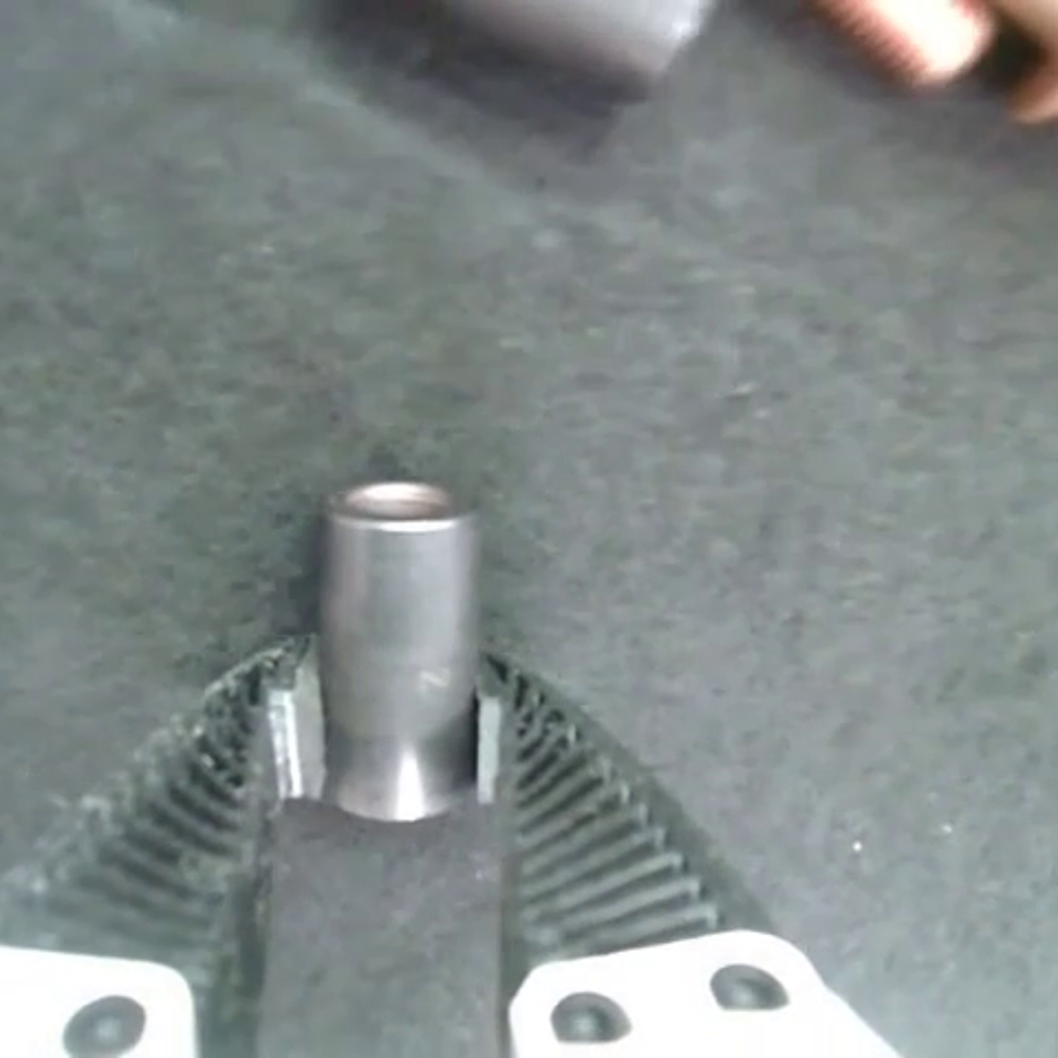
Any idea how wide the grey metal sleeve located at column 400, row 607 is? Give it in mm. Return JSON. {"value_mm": 19}
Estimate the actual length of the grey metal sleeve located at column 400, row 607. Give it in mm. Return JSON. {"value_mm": 43}
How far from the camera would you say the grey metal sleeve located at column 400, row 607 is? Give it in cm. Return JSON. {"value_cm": 11.7}
